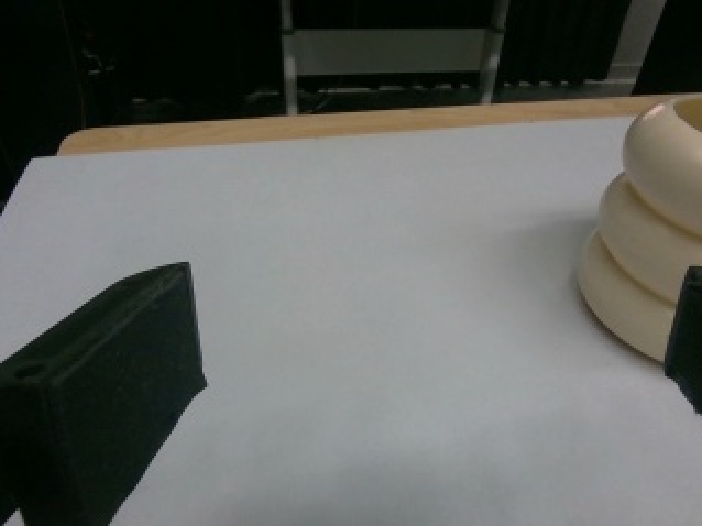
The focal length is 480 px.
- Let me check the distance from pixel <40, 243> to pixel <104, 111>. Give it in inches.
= 53.0
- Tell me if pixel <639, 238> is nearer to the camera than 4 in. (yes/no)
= no
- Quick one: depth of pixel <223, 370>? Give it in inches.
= 8.1
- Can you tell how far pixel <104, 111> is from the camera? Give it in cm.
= 143.0
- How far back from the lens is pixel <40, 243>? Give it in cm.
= 27.2
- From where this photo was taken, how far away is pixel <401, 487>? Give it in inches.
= 6.5
